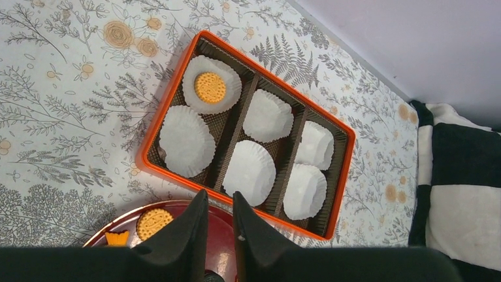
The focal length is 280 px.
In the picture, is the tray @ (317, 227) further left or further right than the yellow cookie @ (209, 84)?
Right.
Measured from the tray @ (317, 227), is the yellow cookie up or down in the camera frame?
Up.
